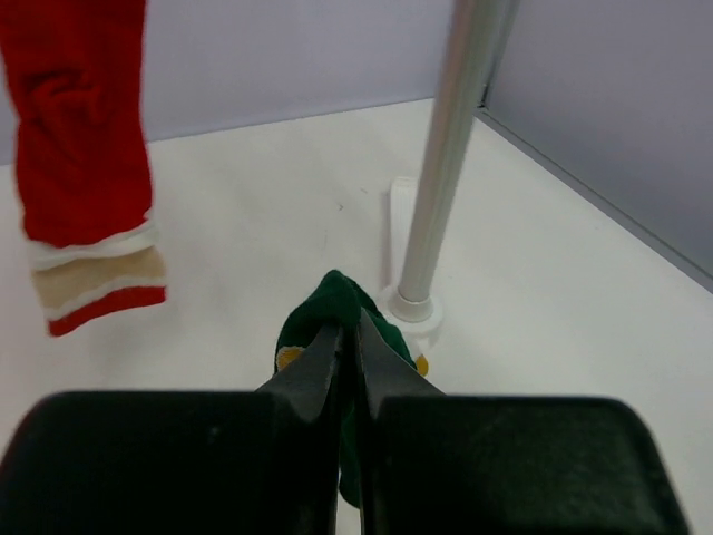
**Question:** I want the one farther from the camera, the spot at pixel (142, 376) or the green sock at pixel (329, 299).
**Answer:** spot at pixel (142, 376)

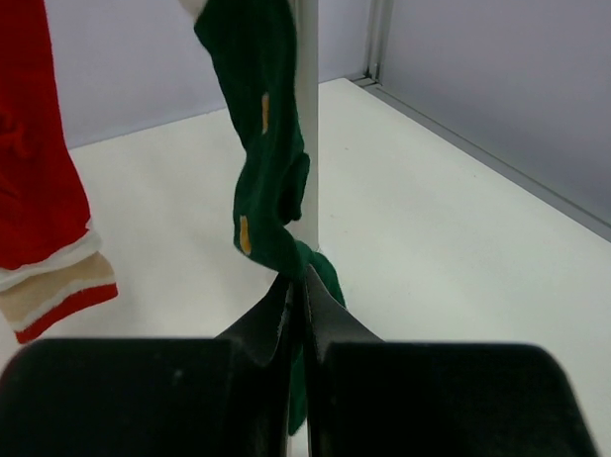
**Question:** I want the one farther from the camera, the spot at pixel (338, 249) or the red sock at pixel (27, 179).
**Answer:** spot at pixel (338, 249)

